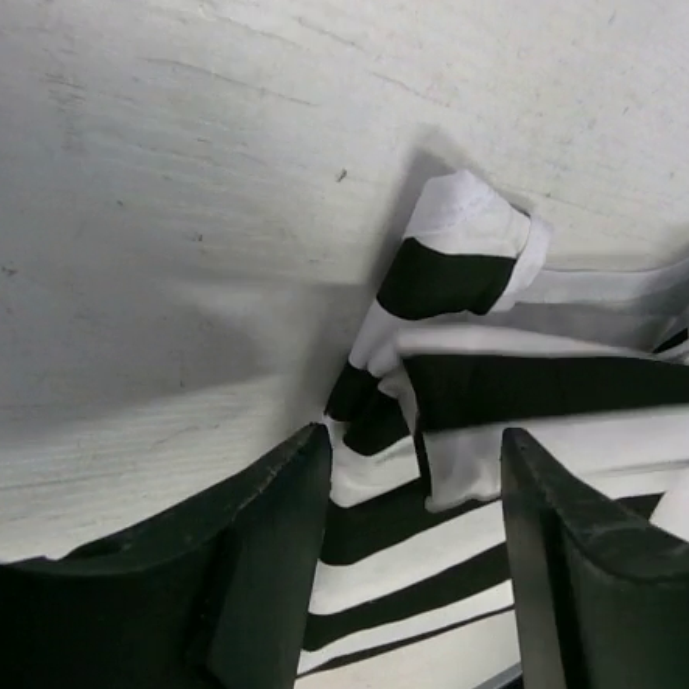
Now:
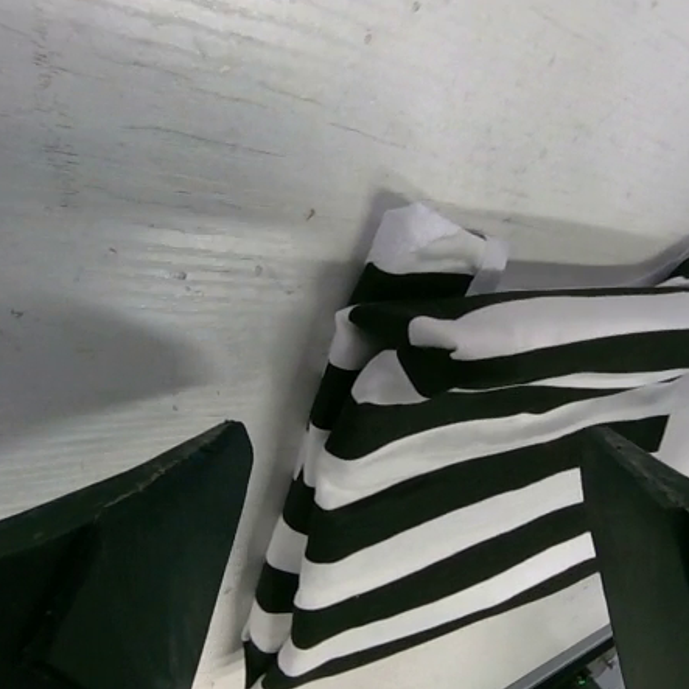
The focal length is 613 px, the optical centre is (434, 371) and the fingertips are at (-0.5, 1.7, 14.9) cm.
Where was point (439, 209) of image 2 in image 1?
[484, 178]
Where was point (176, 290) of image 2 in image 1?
[192, 254]
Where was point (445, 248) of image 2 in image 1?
[491, 224]
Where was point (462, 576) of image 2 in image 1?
[479, 578]
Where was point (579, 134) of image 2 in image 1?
[630, 104]
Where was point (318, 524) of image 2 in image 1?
[334, 522]
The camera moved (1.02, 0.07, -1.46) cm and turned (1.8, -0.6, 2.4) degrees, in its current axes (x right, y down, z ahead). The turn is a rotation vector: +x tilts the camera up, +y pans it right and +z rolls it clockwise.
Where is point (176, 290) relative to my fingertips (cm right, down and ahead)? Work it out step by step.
Match in image 1: (192, 254)
Lens distortion: small, but the parallax is too slight for a reliable depth
Depth ≈ 14.1 cm
Right of the camera = (x - centre x) * depth / focal length = (176 - 434) * 14.1 / 613 = -5.9 cm
Down from the camera = (y - centre y) * depth / focal length = (290 - 371) * 14.1 / 613 = -1.9 cm
Offset = (right, down, depth) - fingertips = (-5.9, -1.9, 14.1) - (-0.5, 1.7, 14.9) = (-5.4, -3.6, -0.8) cm
Between the fingers? no
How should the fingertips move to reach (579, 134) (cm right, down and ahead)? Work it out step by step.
Match in image 1: (630, 104)
Lens distortion: small
Corrected for the turn = (630, 104) rotated by (-1.8, 0.6, -2.4) degrees = (624, 118)
Shift in x = 624 - 579 = 45 px
Pixels from centre = 624 - 434 = 190 px
Depth = (focal length * move right - pixels from centre * move ahead) / shift = (613 * 1.02 - 190 * (-1.46)) / 45 = (625.26 - (-277.4)) / 45 = 902.66 / 45 = 20.1 cm
Right of the camera = (x - centre x) * depth / focal length = (579 - 434) * 20.1 / 613 = 4.8 cm
Down from the camera = (y - centre y) * depth / focal length = (134 - 371) * 20.1 / 613 = -7.8 cm
Offset = (right, down, depth) - fingertips = (4.8, -7.8, 20.1) - (-0.5, 1.7, 14.9) = (5.3, -9.5, 5.2) cm
Between the fingers? no
